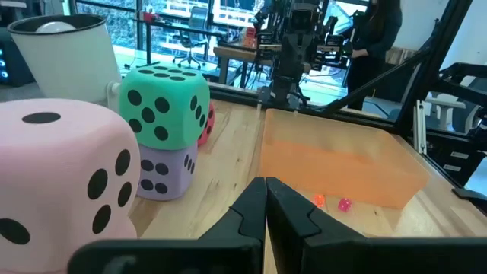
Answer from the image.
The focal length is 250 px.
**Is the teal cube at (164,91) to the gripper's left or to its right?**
Left

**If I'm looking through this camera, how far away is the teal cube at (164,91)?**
Approx. 9.8 inches

